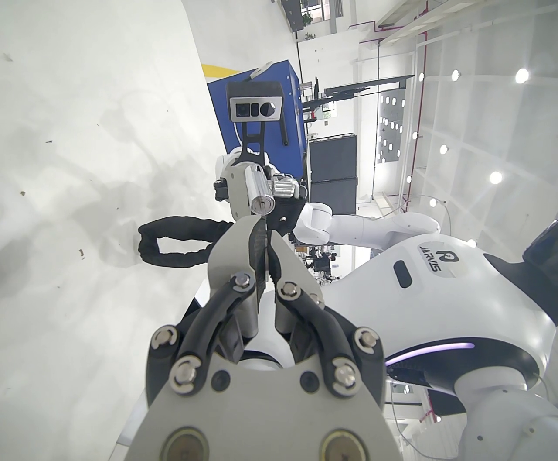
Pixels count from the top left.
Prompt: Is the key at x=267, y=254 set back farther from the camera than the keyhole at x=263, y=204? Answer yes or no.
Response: No.

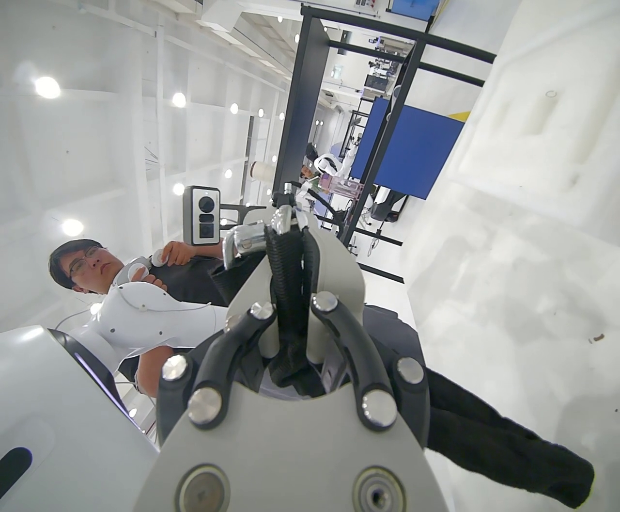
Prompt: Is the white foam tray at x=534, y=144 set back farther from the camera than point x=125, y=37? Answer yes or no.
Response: No.

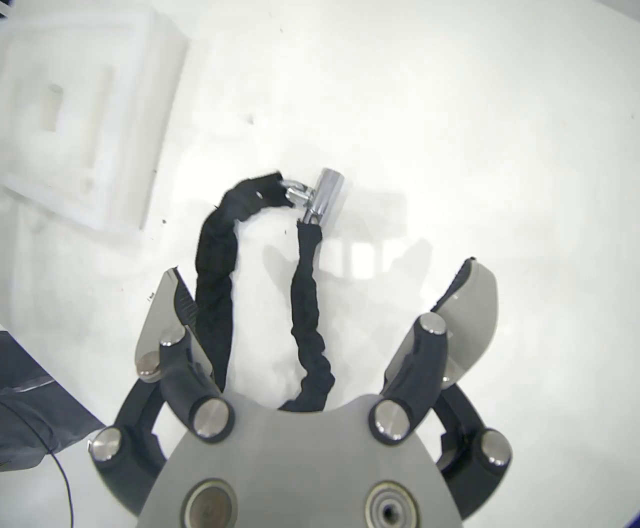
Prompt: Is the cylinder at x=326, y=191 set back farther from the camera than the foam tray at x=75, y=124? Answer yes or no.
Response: No.

